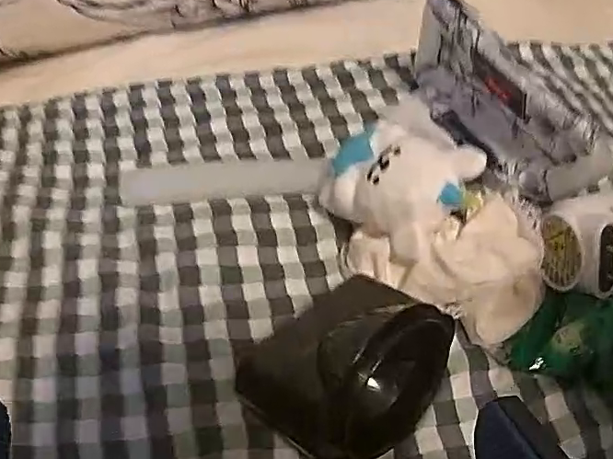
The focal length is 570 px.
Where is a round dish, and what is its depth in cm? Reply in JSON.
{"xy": [349, 375], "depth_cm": 17.0}
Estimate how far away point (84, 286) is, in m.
0.254
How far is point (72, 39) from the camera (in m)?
0.391
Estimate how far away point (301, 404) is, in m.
0.178
